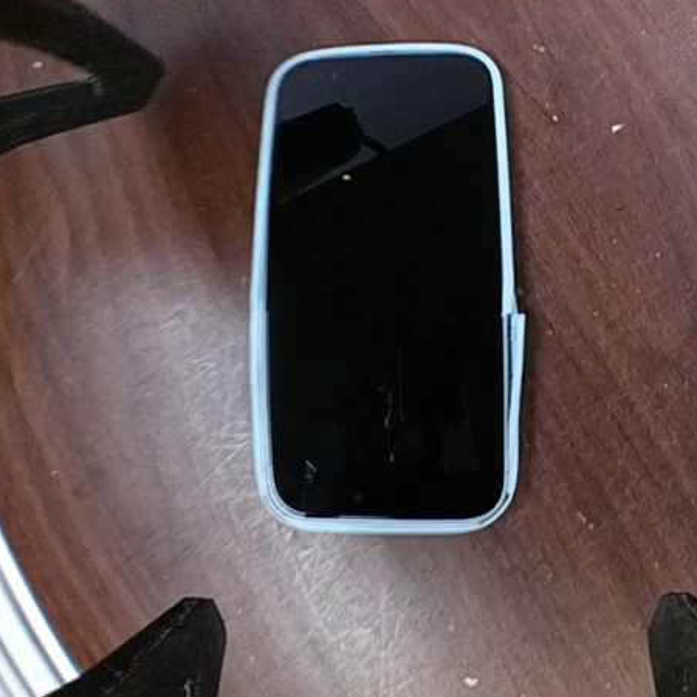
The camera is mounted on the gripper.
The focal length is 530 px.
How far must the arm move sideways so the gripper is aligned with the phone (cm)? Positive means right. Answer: -1.4
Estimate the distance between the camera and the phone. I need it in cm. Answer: 14.9
